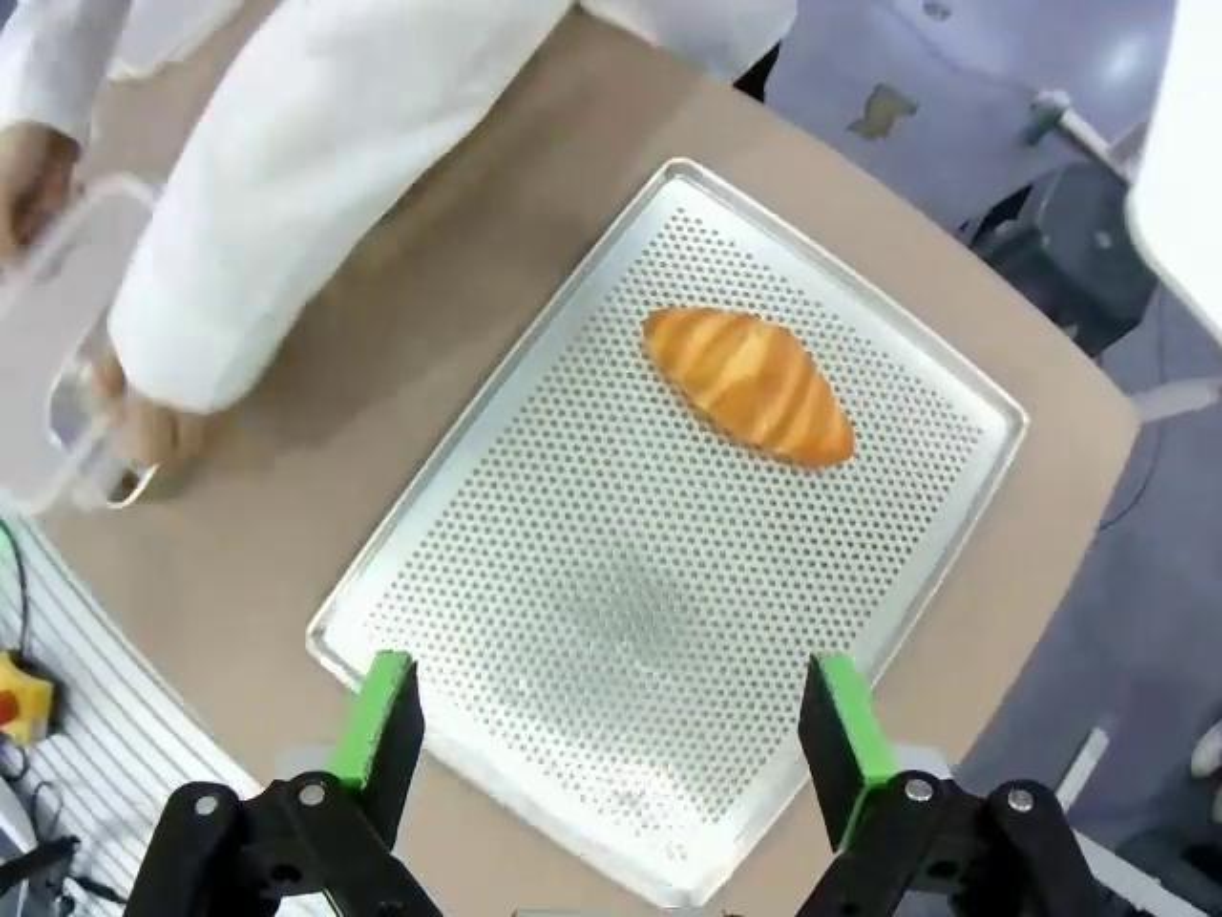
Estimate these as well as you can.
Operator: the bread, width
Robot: Just about 7.3 centimeters.
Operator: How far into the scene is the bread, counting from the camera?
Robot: It's roughly 38.1 centimeters from the lens.
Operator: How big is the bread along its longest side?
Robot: It comes to about 13.3 centimeters.
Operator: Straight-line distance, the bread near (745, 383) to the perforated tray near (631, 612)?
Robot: About 15.3 centimeters.
